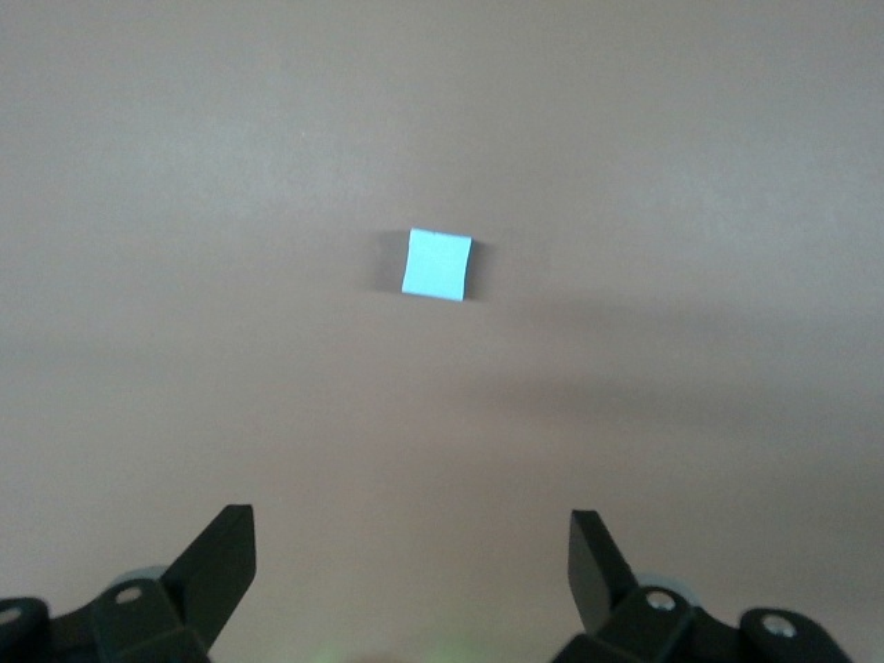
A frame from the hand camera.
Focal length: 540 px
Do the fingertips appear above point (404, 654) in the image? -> Yep
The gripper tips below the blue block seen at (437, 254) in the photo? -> Yep
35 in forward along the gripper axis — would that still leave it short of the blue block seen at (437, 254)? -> Nope
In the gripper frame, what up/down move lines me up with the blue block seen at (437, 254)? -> 4.3 in up
